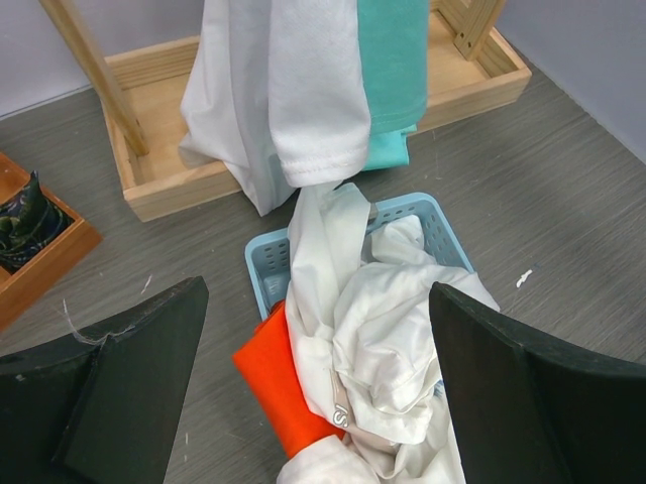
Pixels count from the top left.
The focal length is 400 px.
[request] How much left-right adjustment before the fingers are lined up with the blue basket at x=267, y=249? Report lengths in centimeters.
[reply] 5.4 cm left.
[request] How far the fingers are from the orange garment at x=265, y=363? Report lengths in centimeters.
[reply] About 19.1 cm.
[request] If we only count the gripper's forward direction, how far is the blue basket from the fingertips? Report lengths in centimeters.
[reply] About 16.8 cm.
